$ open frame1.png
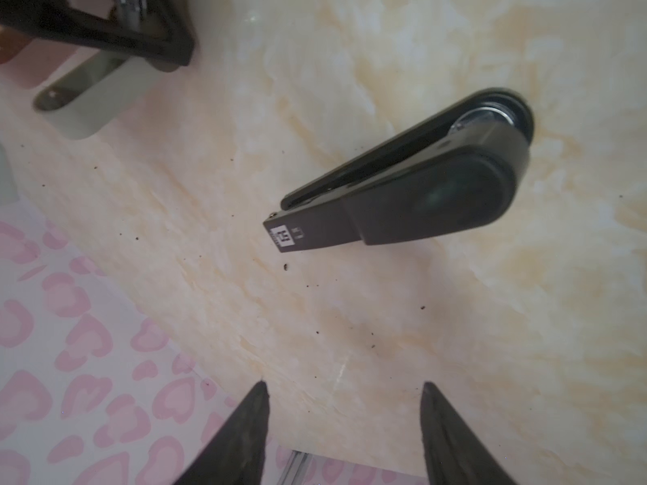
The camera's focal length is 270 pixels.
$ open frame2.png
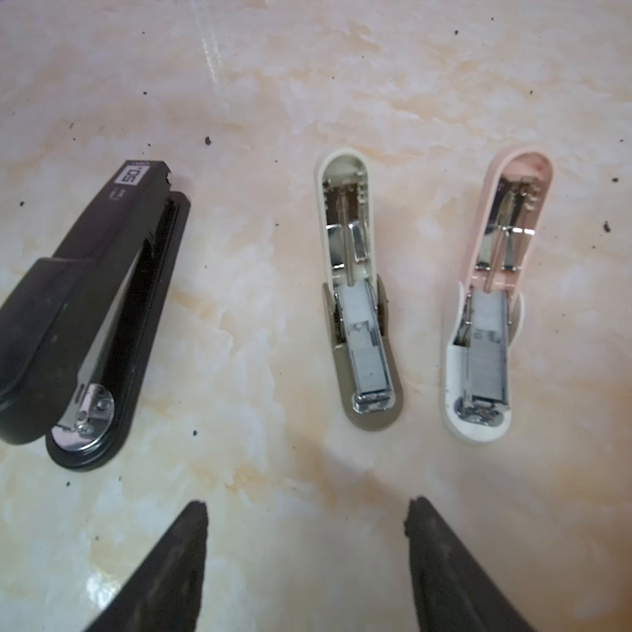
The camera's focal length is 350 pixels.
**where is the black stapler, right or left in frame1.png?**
right

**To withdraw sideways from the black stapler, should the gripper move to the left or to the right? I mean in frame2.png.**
right

